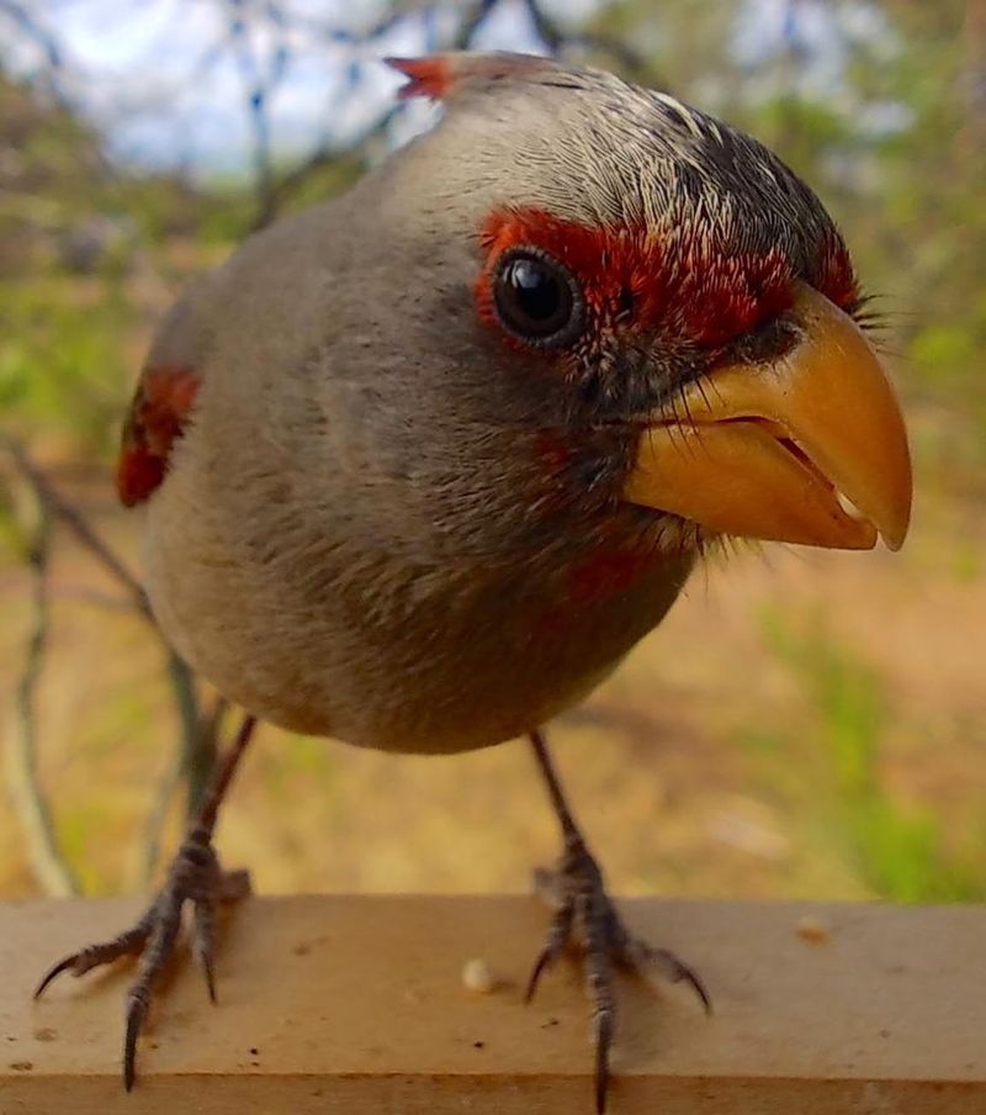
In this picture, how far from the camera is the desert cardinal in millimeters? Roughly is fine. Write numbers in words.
one hundred seventy-two millimetres
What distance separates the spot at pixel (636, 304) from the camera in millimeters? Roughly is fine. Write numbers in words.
one hundred sixty-two millimetres
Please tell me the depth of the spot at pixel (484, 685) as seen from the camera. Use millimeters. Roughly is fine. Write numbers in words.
one hundred ninety-three millimetres
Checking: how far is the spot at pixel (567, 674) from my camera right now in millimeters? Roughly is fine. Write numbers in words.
one hundred ninety-six millimetres
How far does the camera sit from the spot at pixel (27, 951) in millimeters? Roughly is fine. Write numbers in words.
two hundred ten millimetres
